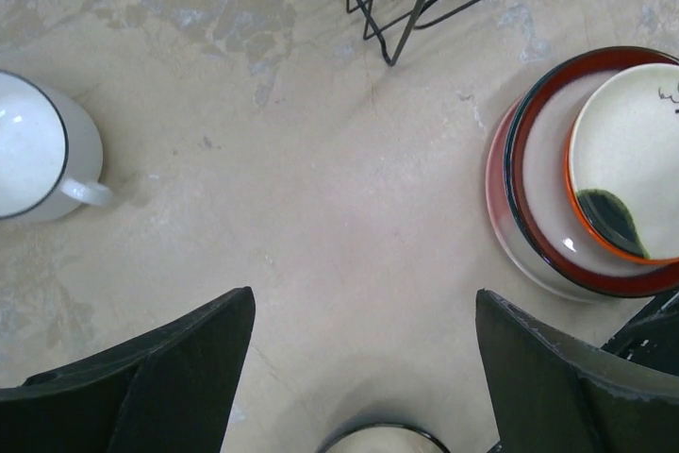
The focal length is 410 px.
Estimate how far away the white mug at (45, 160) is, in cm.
30.0
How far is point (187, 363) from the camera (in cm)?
9.7
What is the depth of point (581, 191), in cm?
31.2
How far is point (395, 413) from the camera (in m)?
0.361
